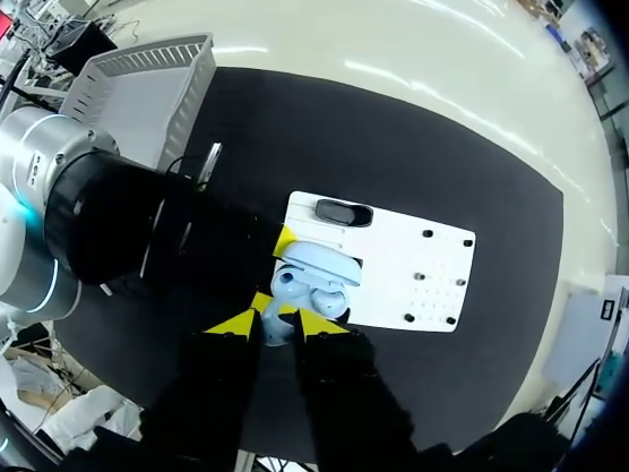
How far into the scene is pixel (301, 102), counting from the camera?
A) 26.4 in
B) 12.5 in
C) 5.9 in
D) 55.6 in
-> B
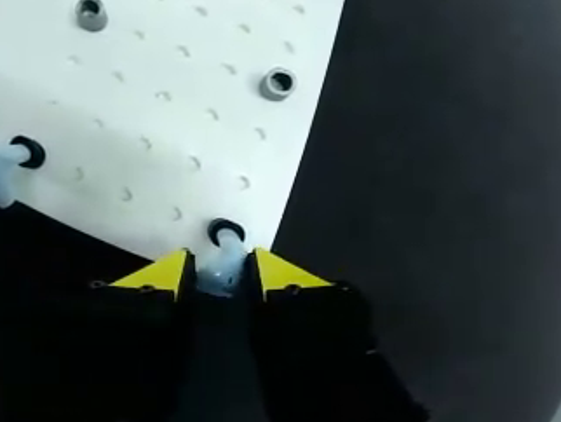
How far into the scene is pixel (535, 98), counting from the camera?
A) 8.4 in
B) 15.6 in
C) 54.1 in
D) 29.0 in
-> A
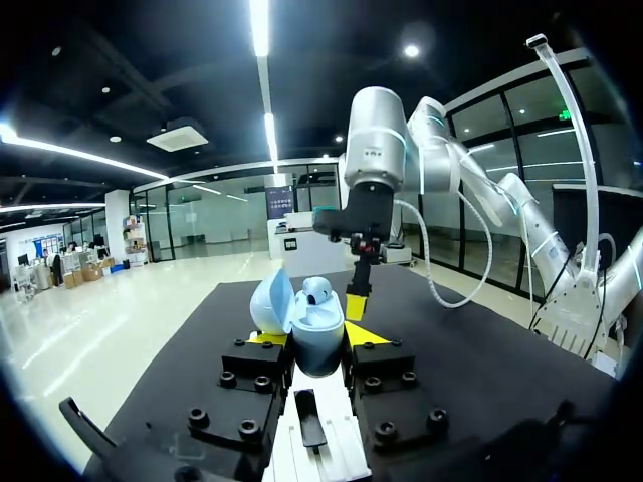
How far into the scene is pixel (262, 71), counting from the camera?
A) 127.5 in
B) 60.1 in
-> B
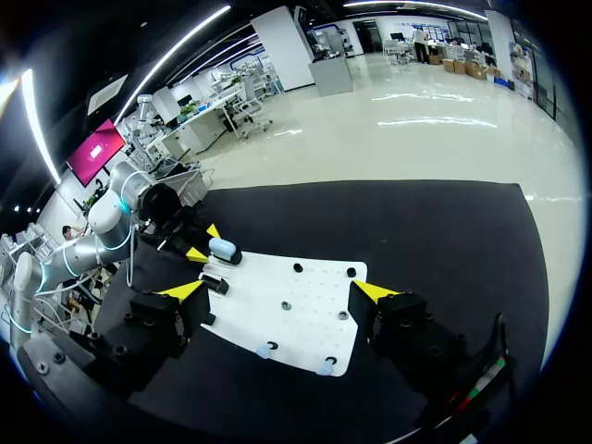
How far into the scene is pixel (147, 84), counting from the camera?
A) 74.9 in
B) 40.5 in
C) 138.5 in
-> C
